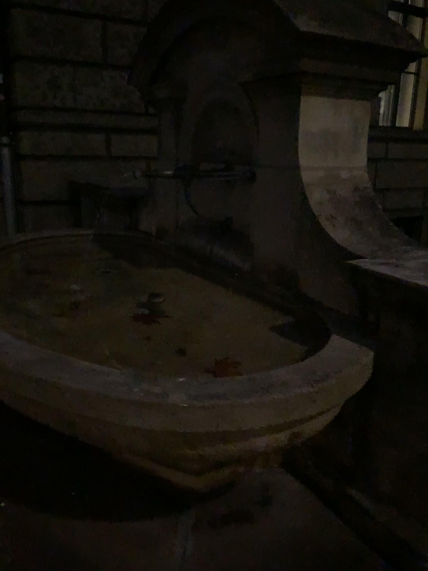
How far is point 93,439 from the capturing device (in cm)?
152

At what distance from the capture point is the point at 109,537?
180 cm

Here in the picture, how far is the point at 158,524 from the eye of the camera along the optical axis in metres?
1.87

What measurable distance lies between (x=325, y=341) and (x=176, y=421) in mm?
909

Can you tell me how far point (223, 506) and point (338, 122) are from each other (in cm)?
172

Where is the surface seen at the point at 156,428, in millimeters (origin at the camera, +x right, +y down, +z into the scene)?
(-156, 408, 1304)

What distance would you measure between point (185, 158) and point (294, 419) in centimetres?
207

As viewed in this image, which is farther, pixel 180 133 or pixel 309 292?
pixel 180 133

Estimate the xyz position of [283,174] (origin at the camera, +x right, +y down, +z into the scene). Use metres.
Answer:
(0.31, -0.47, 2.12)

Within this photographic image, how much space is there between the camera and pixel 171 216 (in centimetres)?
334

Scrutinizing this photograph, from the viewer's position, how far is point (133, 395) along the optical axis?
1295 mm

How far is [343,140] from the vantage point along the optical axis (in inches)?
84.7

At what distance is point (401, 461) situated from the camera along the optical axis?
168 cm

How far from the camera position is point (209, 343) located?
3.06 meters

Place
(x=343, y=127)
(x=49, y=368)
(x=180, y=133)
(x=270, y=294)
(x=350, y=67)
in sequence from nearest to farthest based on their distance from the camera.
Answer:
(x=49, y=368), (x=350, y=67), (x=343, y=127), (x=270, y=294), (x=180, y=133)

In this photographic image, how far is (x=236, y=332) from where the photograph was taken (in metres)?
2.74

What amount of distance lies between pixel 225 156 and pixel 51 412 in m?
1.75

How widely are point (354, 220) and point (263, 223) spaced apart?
0.46m

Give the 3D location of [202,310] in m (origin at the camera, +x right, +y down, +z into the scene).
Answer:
(-0.07, 0.20, 3.12)

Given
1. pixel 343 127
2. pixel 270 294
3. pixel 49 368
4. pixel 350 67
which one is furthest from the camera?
pixel 270 294

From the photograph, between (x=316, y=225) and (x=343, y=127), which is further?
(x=343, y=127)

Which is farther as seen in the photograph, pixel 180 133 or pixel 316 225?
pixel 180 133

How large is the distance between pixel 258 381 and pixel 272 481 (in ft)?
3.13
